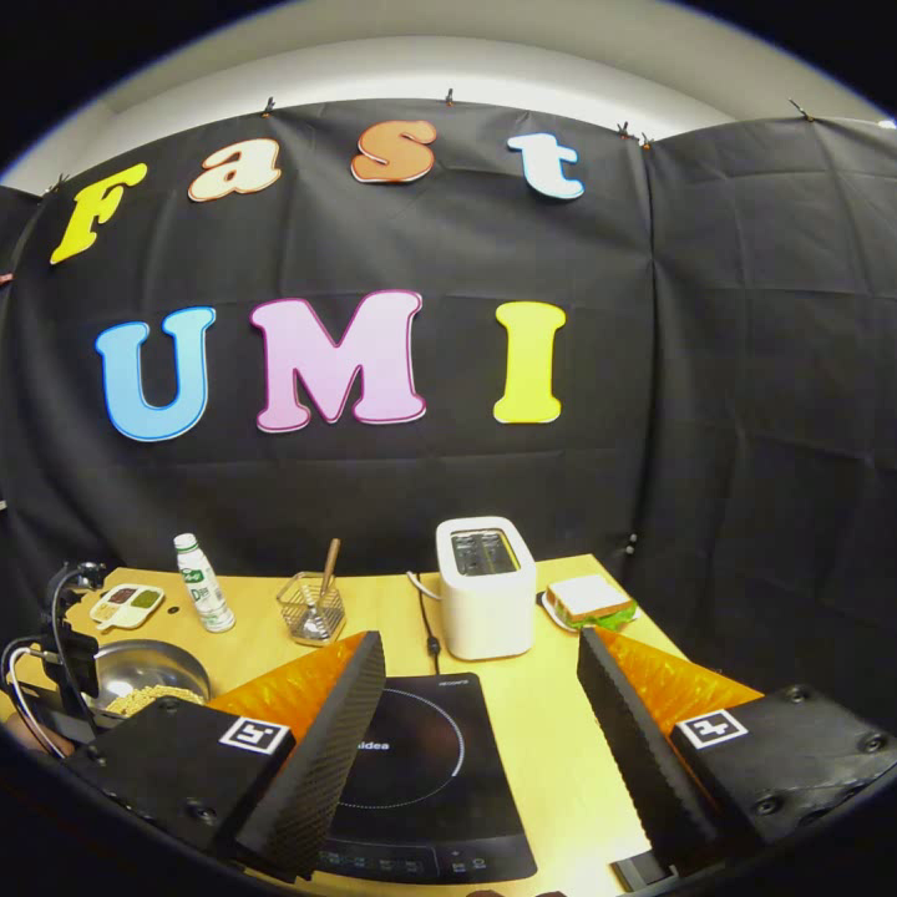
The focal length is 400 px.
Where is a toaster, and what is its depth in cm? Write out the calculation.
Position in the image: (485, 586)
Endpoints: (441, 588), (537, 588)
Size in the image = 537 - 441 = 96 px
Physical size ≈ 12.5 cm
Depth = focal length · physical size / size in the image = 400 · 12.5 / 96 = 52.1 cm
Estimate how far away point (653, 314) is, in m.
1.026
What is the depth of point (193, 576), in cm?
51.8
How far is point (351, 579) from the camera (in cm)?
76.3
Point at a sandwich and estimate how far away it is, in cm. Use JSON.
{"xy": [591, 601], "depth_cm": 57.0}
